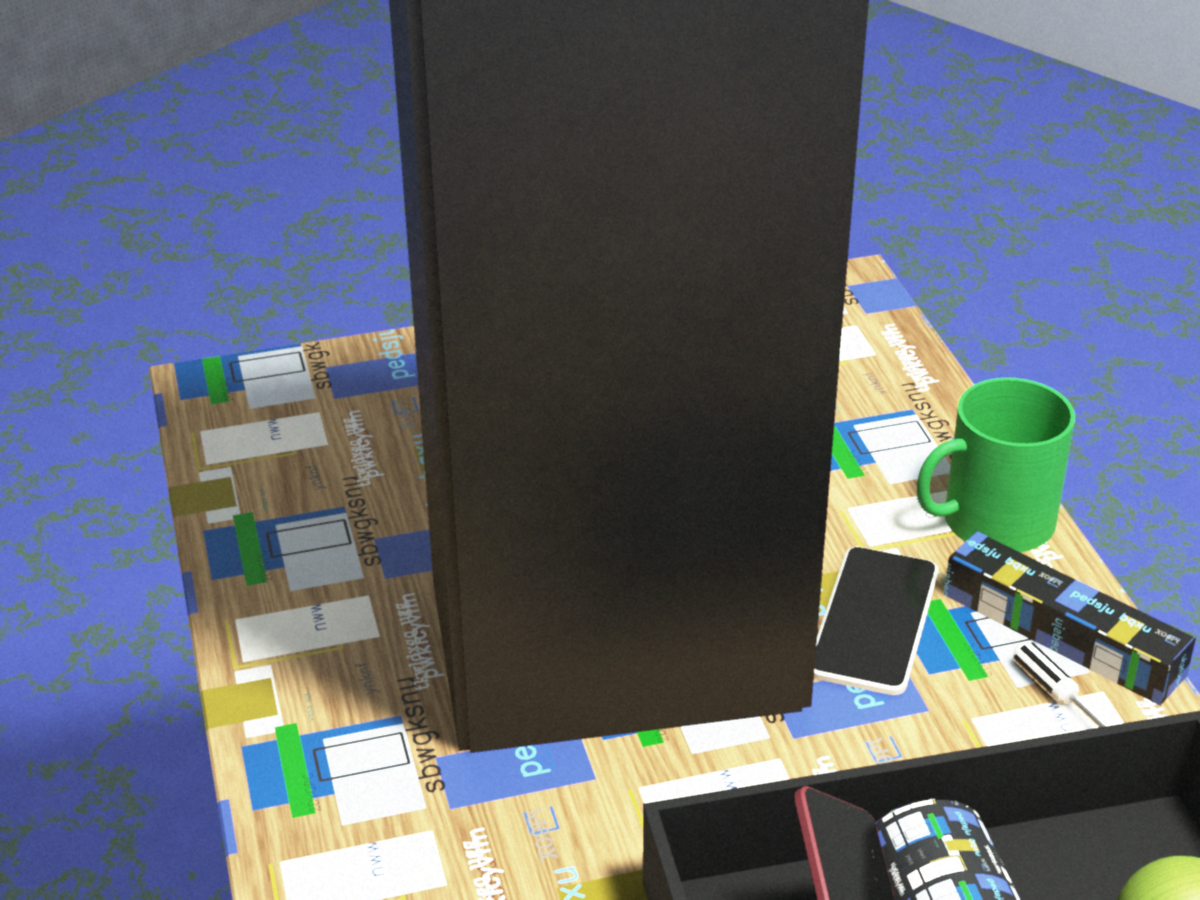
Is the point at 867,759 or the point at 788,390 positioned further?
the point at 867,759

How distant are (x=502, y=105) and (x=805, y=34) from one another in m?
0.172

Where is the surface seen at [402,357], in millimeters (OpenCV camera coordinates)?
(-177, -83, 1776)

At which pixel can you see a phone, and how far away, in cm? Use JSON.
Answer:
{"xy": [874, 620], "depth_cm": 148.3}

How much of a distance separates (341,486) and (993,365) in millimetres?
1928

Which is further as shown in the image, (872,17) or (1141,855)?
(872,17)

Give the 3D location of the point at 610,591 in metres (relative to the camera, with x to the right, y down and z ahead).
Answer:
(0.007, 0.094, 1.319)

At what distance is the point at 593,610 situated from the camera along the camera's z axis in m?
1.327

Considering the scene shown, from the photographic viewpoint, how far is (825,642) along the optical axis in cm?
146.4

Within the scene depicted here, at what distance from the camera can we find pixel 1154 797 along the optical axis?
1.345 metres

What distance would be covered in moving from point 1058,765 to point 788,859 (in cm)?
18.8

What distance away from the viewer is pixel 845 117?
3.712ft

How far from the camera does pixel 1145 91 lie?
412.2cm

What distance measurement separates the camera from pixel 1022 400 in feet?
5.148

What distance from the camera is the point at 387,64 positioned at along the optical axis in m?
4.243

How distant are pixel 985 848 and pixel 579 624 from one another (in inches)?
11.97

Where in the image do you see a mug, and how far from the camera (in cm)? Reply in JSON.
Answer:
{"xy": [1002, 472], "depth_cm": 151.0}

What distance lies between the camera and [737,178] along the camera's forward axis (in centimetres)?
114.4

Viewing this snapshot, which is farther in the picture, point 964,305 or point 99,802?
point 964,305
